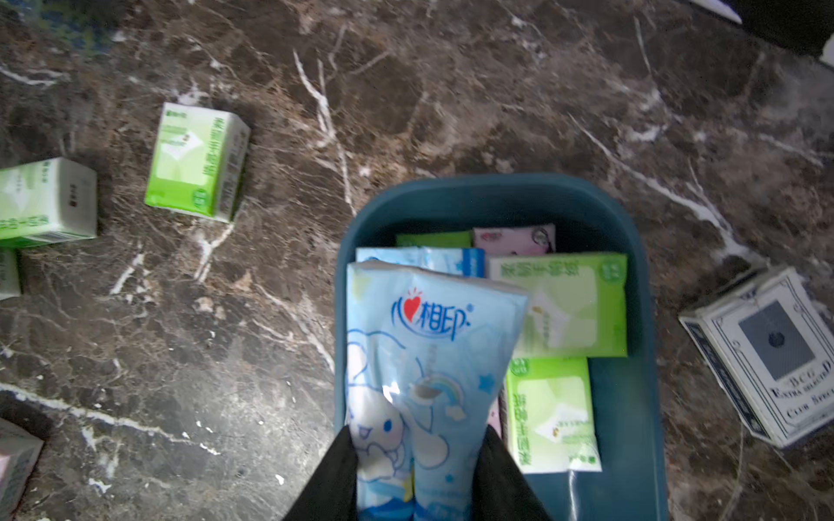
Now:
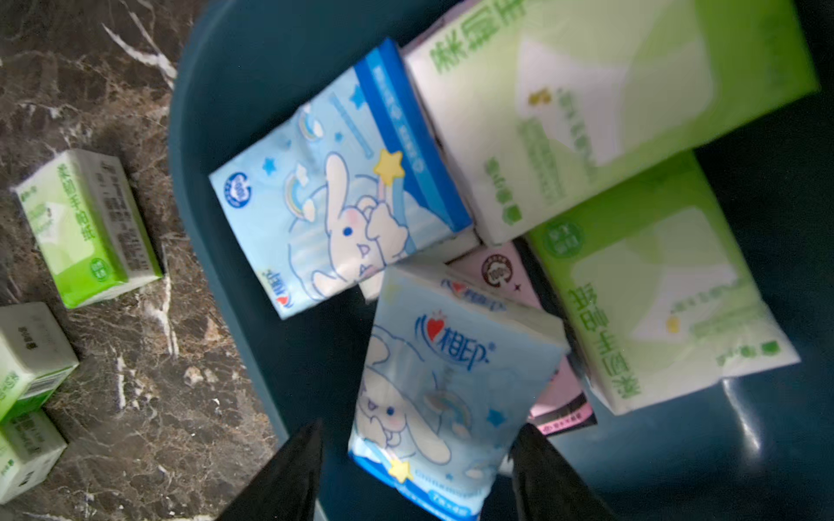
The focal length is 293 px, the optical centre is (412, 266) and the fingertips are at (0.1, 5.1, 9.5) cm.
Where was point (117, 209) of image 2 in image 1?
[232, 164]
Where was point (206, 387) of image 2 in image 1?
[210, 319]
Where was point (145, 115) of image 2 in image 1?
[288, 118]
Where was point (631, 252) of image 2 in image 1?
[548, 386]
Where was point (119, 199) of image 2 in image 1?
[237, 157]
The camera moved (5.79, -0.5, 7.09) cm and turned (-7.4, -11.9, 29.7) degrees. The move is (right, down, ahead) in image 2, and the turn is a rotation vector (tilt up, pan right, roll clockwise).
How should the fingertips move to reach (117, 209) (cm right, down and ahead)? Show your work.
Same point in image 1: (232, 164)
Lens distortion: small
With the camera's turn undone = (232, 164) rotated by (7.4, 11.9, -29.7) degrees = (269, 217)
Disparity in x = 269 - 117 = 152 px
Pixels from centre = 269 - 412 = -143 px
Depth = (focal length × move right - pixels from centre × move ahead) / disparity = (293 × 5.79 - (-143) × 7.09) / 152 = (1696.47 - (-1013.87)) / 152 = 2710.34 / 152 = 17.8 cm
Right of the camera ≈ -18.1 cm
Down from the camera ≈ -3.2 cm
Offset = (right, down, depth) - fingertips = (-18.1, -3.2, 17.8) - (0.1, 5.1, 9.5) = (-18.2, -8.3, 8.3) cm
If I closed now, would that point be between the fingertips? no
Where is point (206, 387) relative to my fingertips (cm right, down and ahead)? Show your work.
Same point in image 1: (210, 319)
Lens distortion: small
With the camera's turn undone = (210, 319) rotated by (7.4, 11.9, -29.7) degrees = (327, 346)
Disparity in x = 327 - 206 = 121 px
Pixels from centre = 327 - 412 = -85 px
Depth = (focal length × move right - pixels from centre × move ahead) / disparity = (293 × 5.79 - (-85) × 7.09) / 121 = (1696.47 - (-602.65)) / 121 = 2299.12 / 121 = 19.0 cm
Right of the camera ≈ -13.4 cm
Down from the camera ≈ 7.3 cm
Offset = (right, down, depth) - fingertips = (-13.4, 7.3, 19.0) - (0.1, 5.1, 9.5) = (-13.5, 2.2, 9.5) cm
If I closed now, would that point be between the fingertips? no
